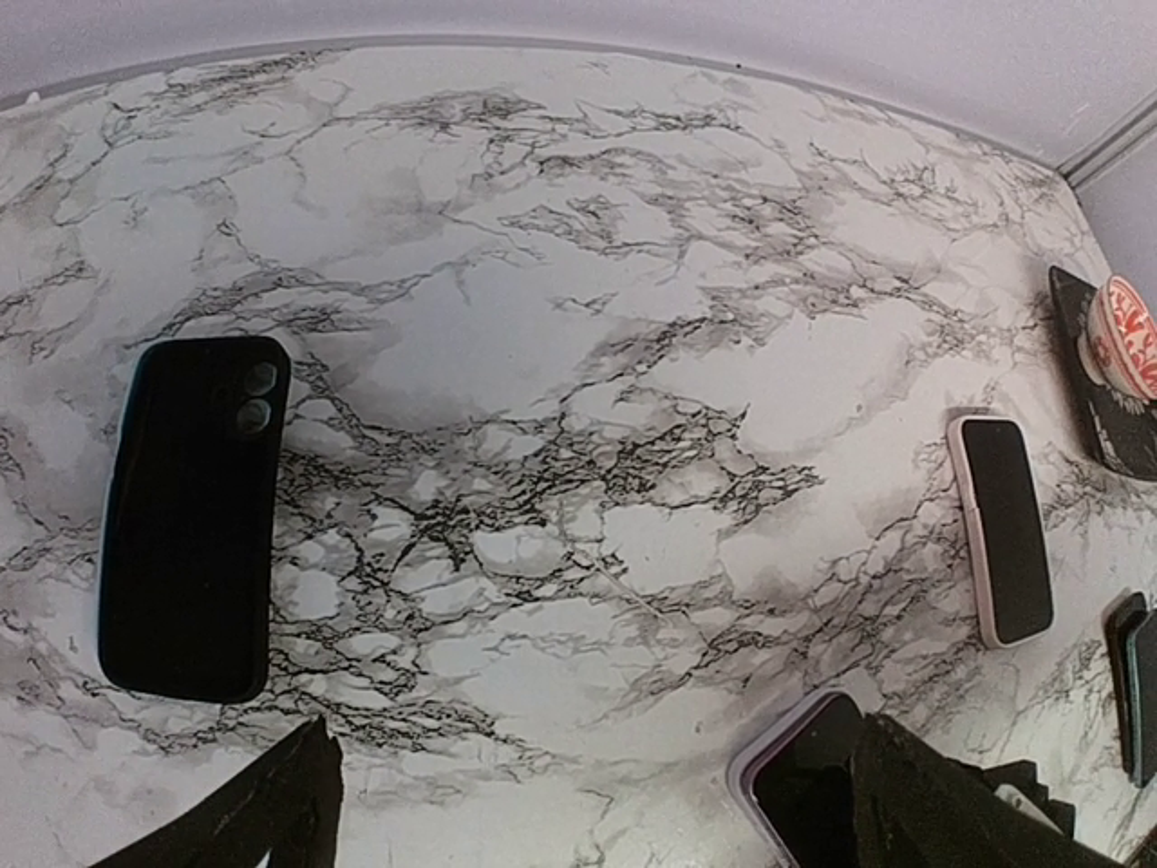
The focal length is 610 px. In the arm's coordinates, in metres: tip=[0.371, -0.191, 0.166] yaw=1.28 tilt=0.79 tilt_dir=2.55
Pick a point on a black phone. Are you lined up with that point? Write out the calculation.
Black phone: pixel (183, 632)
Spot straight below the gripper: (492, 689)
Gap right in the picture ~ -0.127 m
Gap up in the picture ~ 0.015 m
Picture right, in the arm's axes = (cos(yaw), sin(yaw)) = (cos(1.28), sin(1.28)) = (0.287, 0.958)
Picture up, in the arm's axes = (-sin(yaw), cos(yaw)) = (-0.958, 0.287)
Move = gap right * picture right + gap up * picture up = -0.127 * (0.287, 0.958) + 0.015 * (-0.958, 0.287) = (-0.051, -0.117) m
New position = tip + move = (0.371, -0.191) + (-0.051, -0.117) = (0.320, -0.308) m
Length of the move = sqrt((-0.051)**2 + (-0.117)**2) = 0.128 m
Lined up (within 0.02 m)? 0.128 >= 0.02, so no
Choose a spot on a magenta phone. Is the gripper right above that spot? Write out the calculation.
Magenta phone: pixel (789, 778)
Spot straight below the gripper: (492, 689)
Gap right in the picture ~ 0.134 m
Gap up in the picture ~ -0.052 m
Picture right, in the arm's axes = (cos(yaw), sin(yaw)) = (cos(1.28), sin(1.28)) = (0.287, 0.958)
Picture up, in the arm's axes = (-sin(yaw), cos(yaw)) = (-0.958, 0.287)
Move = gap right * picture right + gap up * picture up = 0.134 * (0.287, 0.958) + (-0.052) * (-0.958, 0.287) = (0.088, 0.113) m
New position = tip + move = (0.371, -0.191) + (0.088, 0.113) = (0.459, -0.078) m
Length of the move = sqrt(0.088**2 + 0.113**2) = 0.143 m
Lined up (within 0.02 m)? 0.143 >= 0.02, so no
